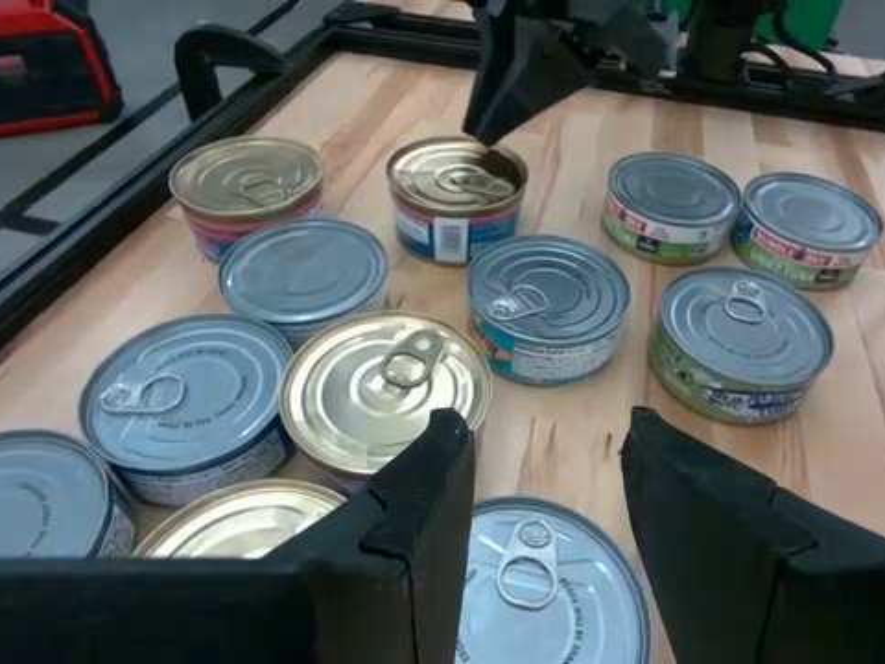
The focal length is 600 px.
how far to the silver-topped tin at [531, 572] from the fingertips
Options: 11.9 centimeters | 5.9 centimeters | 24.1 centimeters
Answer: 11.9 centimeters
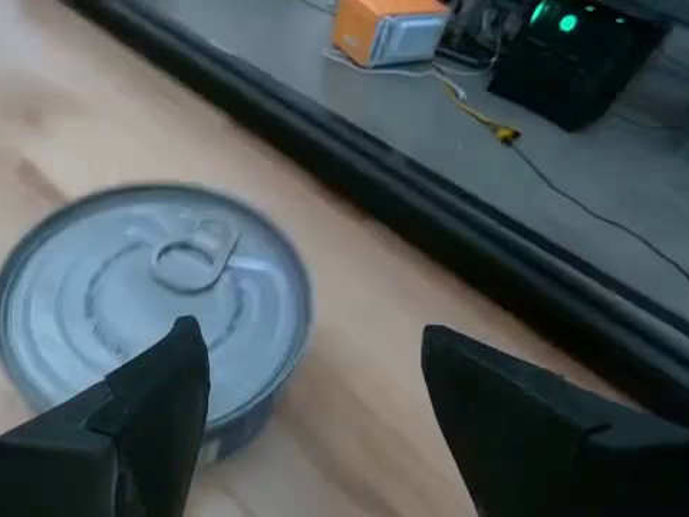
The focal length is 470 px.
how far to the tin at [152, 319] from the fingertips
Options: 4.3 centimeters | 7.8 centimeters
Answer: 4.3 centimeters
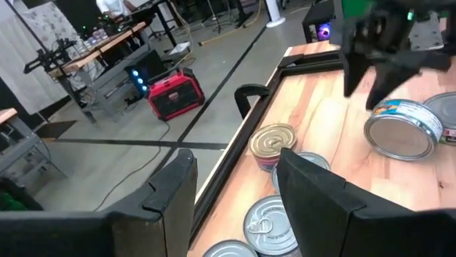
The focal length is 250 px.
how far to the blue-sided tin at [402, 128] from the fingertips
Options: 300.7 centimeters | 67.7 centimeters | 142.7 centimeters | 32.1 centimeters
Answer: 32.1 centimeters
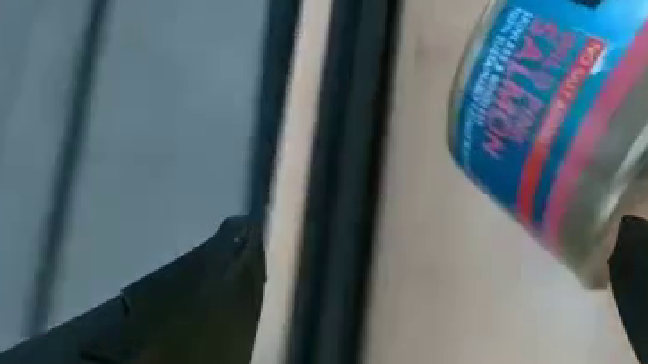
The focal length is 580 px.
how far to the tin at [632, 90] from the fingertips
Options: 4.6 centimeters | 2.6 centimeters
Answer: 4.6 centimeters
